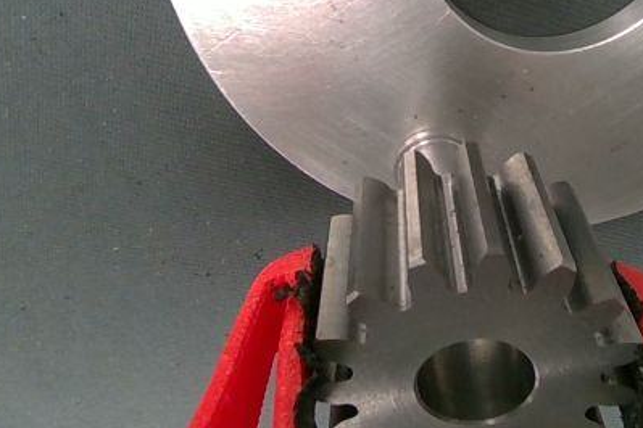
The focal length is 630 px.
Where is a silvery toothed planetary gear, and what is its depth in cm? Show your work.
Position in the image: (479, 332)
Opposite edges: (322, 295), (640, 336)
Apparent span = sqrt((640 - 322)^2 + (336 - 295)^2) = 321 px
Physical span: about 4.0 cm
Depth = focal length * physical span / apparent span = 630 * 4.0 / 321 = 7.9 cm
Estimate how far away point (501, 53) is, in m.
0.113
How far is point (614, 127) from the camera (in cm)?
12.3
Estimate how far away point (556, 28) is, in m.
0.118
